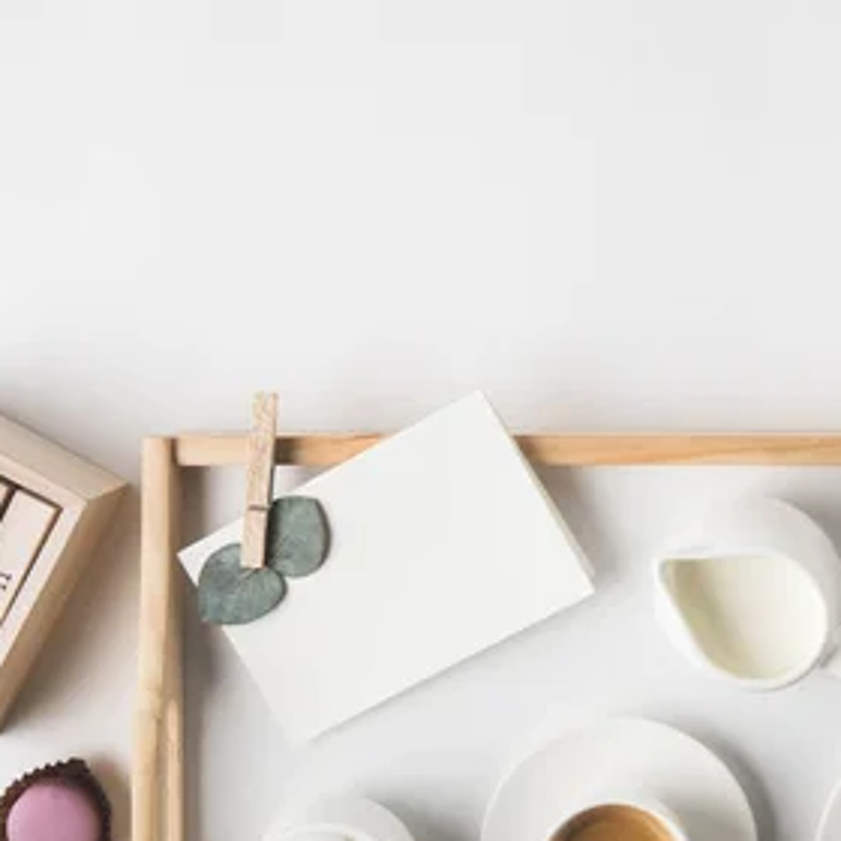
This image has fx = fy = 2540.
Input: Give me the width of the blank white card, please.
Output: About 97 mm.
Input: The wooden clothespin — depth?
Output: About 1059 mm.
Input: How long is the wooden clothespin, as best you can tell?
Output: About 72 mm.
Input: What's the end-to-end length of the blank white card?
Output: About 146 mm.
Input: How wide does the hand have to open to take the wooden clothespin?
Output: About 11 mm.
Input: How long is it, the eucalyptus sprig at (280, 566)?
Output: About 68 mm.
